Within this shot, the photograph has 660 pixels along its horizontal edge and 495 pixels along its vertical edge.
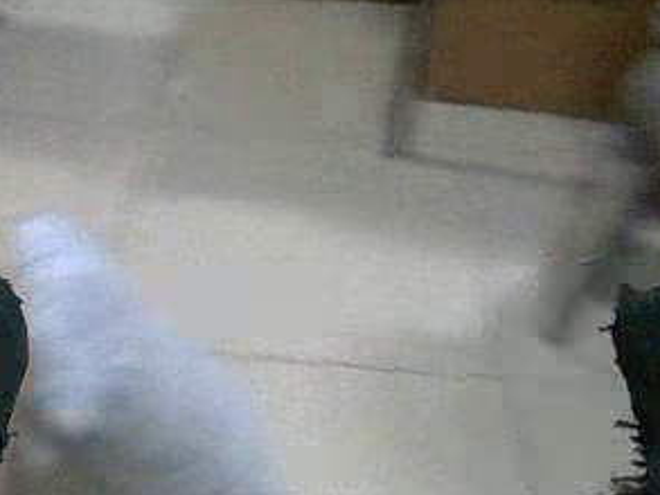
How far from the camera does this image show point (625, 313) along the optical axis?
0.10 m

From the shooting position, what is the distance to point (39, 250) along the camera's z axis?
80.3cm

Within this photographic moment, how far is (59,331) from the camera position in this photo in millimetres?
732

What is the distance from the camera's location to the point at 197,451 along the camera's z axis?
0.82 meters

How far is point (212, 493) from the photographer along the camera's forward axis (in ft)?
2.77
